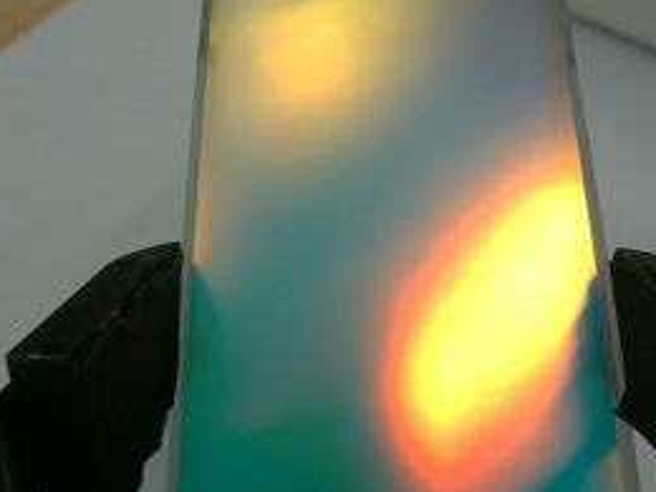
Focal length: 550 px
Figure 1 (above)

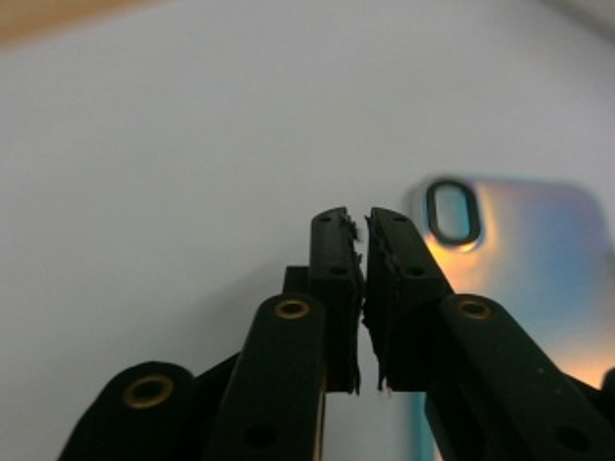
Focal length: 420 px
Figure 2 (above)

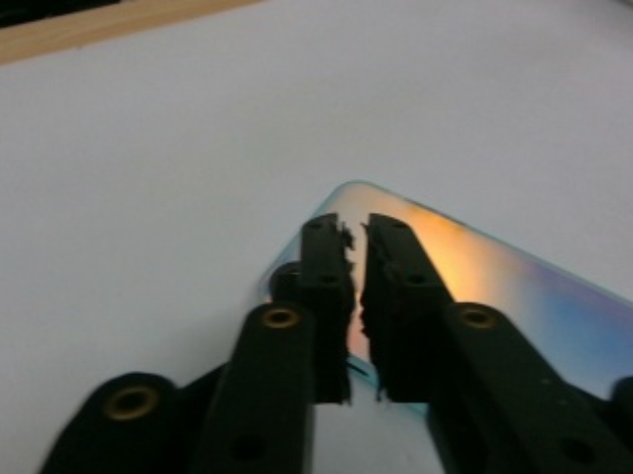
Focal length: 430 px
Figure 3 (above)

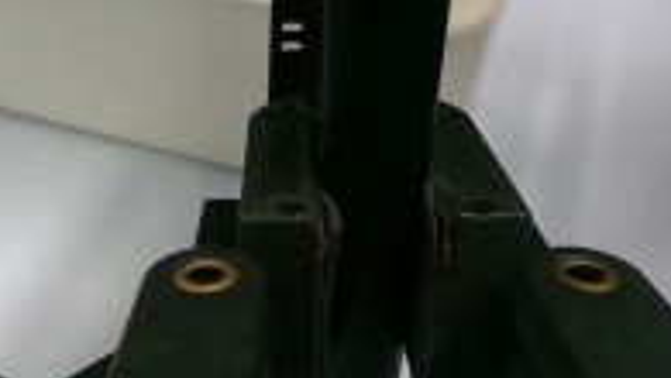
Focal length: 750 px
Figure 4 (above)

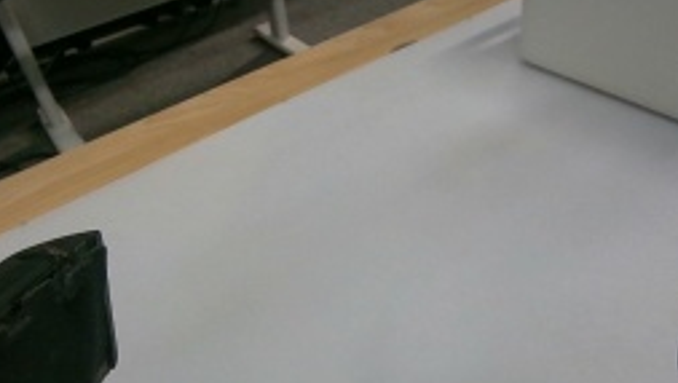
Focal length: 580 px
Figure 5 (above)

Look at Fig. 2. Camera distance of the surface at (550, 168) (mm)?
191 mm
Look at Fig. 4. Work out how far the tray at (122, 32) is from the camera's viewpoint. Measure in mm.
253 mm
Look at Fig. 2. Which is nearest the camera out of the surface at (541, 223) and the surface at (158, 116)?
the surface at (541, 223)
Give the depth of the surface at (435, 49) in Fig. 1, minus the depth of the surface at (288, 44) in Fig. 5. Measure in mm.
-1807 mm
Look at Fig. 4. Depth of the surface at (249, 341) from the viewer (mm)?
64 mm
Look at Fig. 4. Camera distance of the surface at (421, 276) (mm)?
83 mm
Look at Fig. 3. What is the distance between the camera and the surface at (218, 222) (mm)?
186 mm
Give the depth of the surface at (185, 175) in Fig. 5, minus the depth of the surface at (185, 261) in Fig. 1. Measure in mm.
295 mm
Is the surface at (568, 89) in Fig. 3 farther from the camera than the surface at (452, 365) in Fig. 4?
yep
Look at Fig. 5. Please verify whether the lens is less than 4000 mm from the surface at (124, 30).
yep
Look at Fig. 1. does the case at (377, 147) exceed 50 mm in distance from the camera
yep
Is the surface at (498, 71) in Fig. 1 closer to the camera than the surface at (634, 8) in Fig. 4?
yep
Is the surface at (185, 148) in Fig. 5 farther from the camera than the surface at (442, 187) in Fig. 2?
yep
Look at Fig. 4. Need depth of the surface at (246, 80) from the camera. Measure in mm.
254 mm
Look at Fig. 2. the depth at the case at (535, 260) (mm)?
166 mm
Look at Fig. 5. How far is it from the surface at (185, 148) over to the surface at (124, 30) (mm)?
1908 mm
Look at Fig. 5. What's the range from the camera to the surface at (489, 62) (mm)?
464 mm
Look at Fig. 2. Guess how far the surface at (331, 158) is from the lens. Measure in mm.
193 mm
